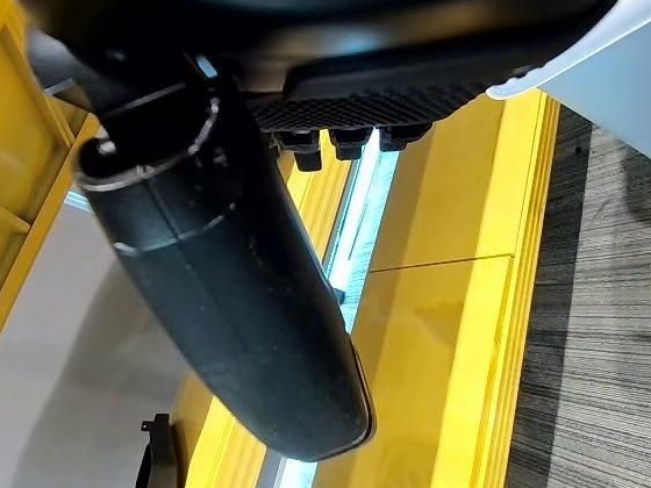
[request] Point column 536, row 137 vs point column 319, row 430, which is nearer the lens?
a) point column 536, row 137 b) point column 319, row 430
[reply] b)
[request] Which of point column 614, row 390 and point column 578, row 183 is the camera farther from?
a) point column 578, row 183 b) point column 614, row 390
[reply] a)
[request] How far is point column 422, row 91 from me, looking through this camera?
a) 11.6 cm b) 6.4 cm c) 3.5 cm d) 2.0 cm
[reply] b)
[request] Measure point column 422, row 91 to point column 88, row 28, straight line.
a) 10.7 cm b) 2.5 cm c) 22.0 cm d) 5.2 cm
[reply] d)
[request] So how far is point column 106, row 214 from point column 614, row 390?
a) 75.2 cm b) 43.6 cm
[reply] a)
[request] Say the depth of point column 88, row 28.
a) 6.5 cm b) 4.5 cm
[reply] b)
